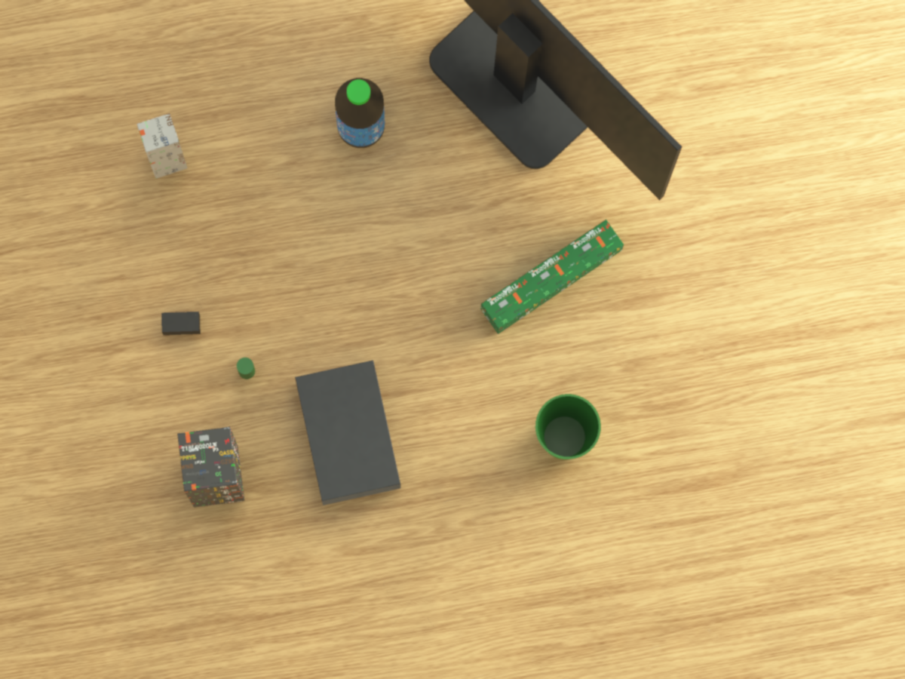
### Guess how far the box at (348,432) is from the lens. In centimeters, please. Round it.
450 cm.

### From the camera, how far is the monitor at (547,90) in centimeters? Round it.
462 cm.

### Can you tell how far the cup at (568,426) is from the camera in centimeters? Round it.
456 cm.

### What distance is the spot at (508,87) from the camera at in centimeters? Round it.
460 cm.

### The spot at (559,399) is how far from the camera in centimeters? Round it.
447 cm.

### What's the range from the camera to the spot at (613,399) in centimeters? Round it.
457 cm.

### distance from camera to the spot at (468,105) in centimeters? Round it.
462 cm.

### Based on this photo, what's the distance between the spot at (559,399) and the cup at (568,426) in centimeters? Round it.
10 cm.

